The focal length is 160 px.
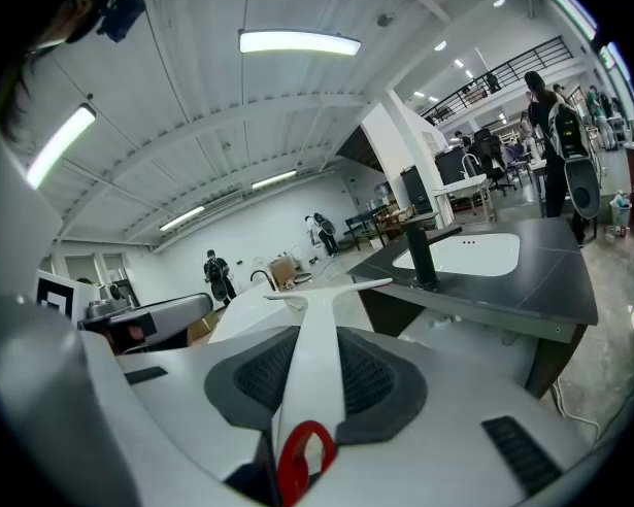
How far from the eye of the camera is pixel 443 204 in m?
1.994

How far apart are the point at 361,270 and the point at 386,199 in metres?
3.742

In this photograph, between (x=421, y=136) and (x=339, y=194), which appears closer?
(x=421, y=136)

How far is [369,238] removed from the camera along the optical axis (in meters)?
3.732

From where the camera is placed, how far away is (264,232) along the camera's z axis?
469.6 cm

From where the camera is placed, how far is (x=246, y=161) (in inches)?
114.66

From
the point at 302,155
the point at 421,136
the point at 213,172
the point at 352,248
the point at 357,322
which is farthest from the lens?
the point at 352,248

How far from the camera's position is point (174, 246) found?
3860 mm

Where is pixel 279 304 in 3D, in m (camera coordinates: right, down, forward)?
(-0.322, 0.443, 1.298)

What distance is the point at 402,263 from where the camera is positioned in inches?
23.29

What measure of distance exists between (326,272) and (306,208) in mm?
2505

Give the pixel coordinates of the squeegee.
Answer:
(312,384)

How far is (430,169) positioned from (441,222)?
835mm

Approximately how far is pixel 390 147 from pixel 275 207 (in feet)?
11.738

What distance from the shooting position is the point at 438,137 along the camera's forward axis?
3.481 m

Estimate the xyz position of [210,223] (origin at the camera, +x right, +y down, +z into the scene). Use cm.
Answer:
(-325.4, -93.0, 421.0)

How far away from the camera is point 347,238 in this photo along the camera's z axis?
17.602 feet

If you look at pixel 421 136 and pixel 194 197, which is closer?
pixel 421 136
